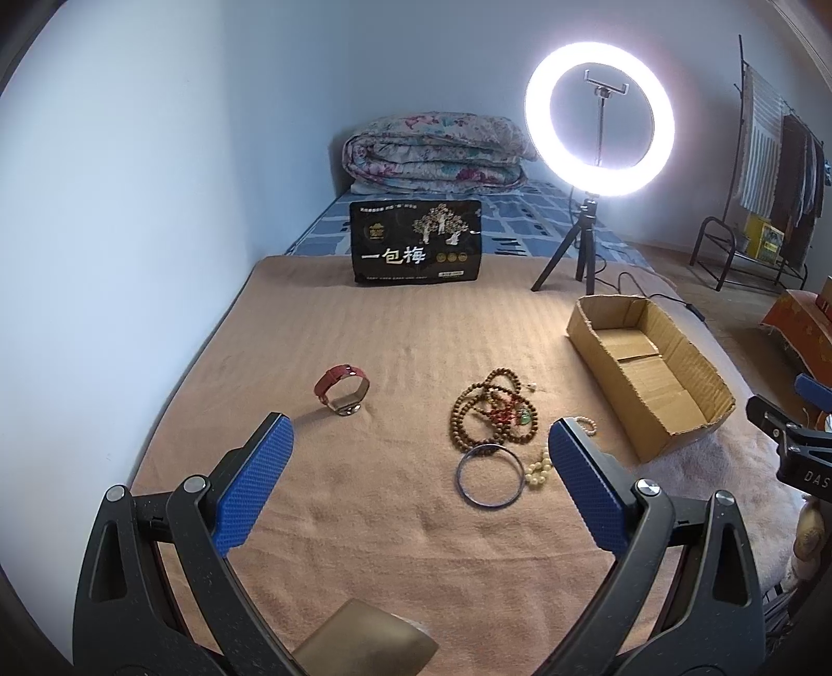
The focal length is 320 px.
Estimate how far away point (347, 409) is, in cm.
36.5
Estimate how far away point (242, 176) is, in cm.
53.4
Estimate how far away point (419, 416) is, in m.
0.361
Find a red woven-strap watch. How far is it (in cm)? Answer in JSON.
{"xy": [348, 404], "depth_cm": 36.7}
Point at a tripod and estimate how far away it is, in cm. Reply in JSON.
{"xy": [582, 226], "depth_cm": 49.0}
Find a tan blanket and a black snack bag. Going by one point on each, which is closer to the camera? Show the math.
Tan blanket: at (365, 515), depth ~ 26.6 cm
Black snack bag: at (403, 240), depth ~ 55.3 cm
Depths: 26.6 < 55.3
Closer to the camera: tan blanket
